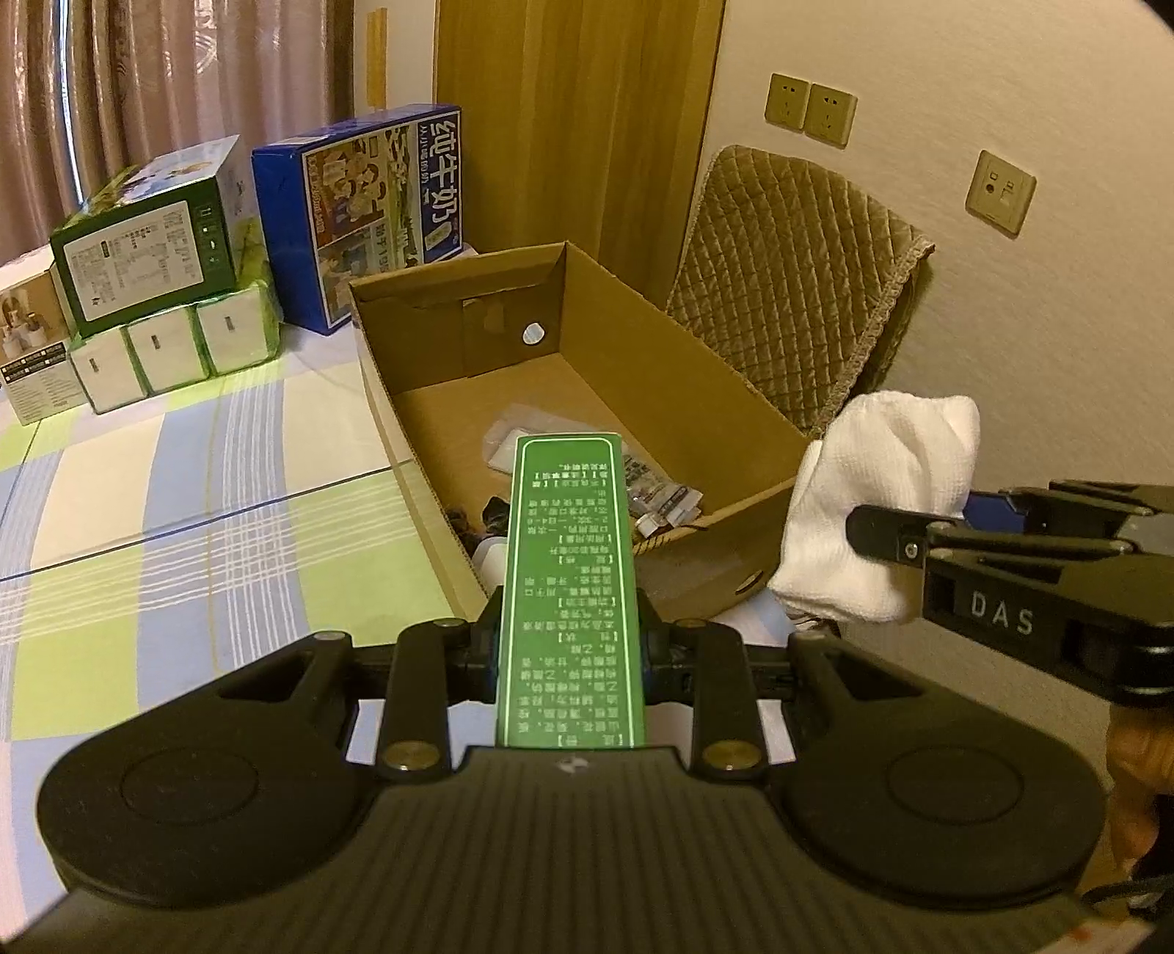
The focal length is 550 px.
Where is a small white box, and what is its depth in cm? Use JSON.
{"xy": [165, 346], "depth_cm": 45.7}
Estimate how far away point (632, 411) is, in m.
0.488
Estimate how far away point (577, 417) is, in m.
0.509
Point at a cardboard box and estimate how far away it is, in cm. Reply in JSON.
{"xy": [446, 359], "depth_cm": 51.0}
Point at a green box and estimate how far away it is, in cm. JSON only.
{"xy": [569, 654], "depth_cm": 10.9}
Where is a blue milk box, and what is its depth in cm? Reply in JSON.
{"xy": [356, 197], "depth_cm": 52.6}
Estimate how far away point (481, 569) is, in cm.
32.6
